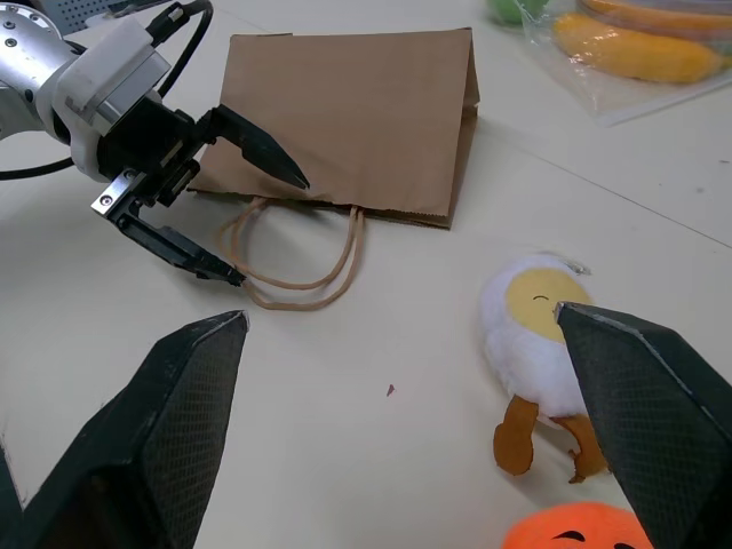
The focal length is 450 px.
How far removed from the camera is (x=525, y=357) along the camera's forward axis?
19.3 cm

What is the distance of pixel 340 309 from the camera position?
10.42 inches

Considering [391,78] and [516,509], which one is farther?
[391,78]

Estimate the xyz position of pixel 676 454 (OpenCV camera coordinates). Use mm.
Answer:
(45, 26, 64)

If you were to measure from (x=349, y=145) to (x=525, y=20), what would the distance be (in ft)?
0.900

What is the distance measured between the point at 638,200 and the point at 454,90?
15.0 centimetres

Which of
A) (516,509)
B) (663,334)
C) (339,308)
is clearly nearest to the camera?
(663,334)

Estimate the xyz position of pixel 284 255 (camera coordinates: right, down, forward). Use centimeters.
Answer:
(-5.0, -1.2, 29.3)

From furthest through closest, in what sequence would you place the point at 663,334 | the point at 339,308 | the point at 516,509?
the point at 339,308
the point at 516,509
the point at 663,334

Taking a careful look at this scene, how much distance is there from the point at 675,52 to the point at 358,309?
35.5 cm

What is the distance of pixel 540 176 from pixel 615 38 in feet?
0.565

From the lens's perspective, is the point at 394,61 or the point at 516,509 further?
the point at 394,61

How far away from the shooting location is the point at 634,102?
38.5cm

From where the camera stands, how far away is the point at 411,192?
0.987ft

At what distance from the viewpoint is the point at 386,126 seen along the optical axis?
1.045ft

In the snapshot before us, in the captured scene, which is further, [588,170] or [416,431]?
[588,170]

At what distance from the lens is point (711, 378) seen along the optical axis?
6.5 centimetres

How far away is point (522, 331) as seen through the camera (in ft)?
0.652

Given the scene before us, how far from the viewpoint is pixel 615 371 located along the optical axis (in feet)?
0.260

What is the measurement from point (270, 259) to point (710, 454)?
0.844ft

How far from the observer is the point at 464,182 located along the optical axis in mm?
328

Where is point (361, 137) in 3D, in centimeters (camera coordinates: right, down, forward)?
(0.0, -9.6, 32.0)

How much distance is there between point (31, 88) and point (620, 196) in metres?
0.372
